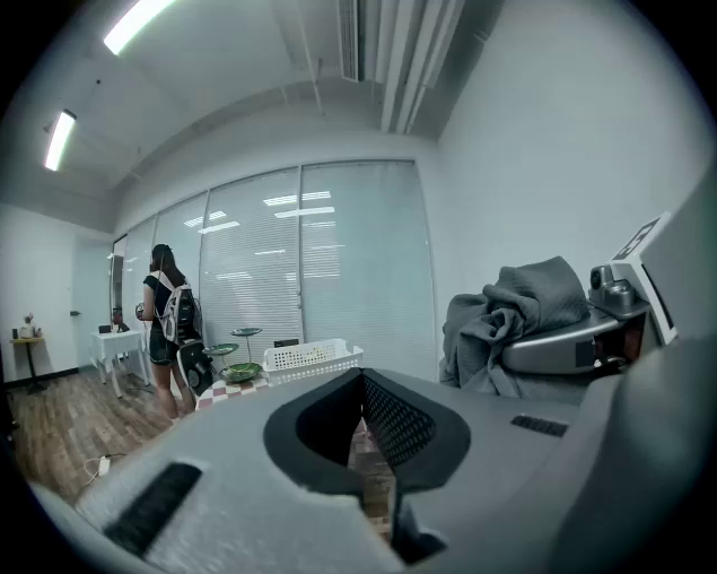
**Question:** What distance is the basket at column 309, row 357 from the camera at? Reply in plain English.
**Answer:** From the lens, the basket at column 309, row 357 is about 742 millimeters away.

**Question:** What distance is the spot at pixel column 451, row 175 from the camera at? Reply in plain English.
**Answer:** From the lens, the spot at pixel column 451, row 175 is about 1319 millimeters away.

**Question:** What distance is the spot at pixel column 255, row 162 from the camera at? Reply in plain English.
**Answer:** From the lens, the spot at pixel column 255, row 162 is about 1376 millimeters away.

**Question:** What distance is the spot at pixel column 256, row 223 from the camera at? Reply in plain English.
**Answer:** From the lens, the spot at pixel column 256, row 223 is about 1348 millimeters away.

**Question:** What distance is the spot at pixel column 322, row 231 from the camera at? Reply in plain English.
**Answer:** From the lens, the spot at pixel column 322, row 231 is about 1344 millimeters away.

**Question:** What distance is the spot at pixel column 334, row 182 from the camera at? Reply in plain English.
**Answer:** From the lens, the spot at pixel column 334, row 182 is about 1370 millimeters away.

